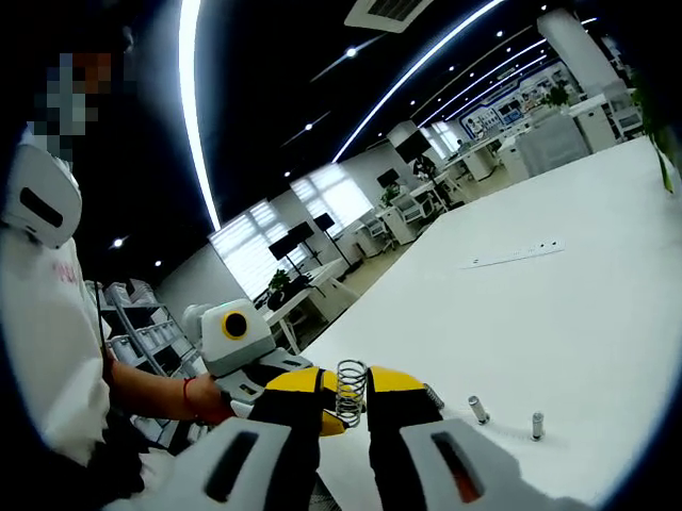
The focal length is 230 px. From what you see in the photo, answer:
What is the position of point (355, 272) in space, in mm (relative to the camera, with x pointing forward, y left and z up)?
(5104, -228, -191)

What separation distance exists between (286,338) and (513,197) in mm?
2361

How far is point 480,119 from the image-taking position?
5.128 metres

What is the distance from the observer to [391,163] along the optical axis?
6.282 metres

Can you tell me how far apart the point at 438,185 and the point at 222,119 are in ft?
11.869

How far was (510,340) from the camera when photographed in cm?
26.6

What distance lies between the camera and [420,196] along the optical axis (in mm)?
3767

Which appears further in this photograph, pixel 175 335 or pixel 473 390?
pixel 175 335

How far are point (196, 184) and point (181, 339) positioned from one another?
95.04 inches

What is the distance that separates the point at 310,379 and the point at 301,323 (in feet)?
12.624

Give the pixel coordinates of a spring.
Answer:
(351, 393)

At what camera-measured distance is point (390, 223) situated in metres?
4.120

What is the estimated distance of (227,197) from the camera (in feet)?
12.902

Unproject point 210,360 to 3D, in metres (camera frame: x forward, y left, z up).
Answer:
(0.166, 0.124, -0.089)

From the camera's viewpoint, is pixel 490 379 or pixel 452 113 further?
pixel 452 113

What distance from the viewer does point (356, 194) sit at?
5759 millimetres

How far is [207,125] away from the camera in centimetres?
203.1

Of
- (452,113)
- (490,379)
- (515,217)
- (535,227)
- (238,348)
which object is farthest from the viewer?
(452,113)
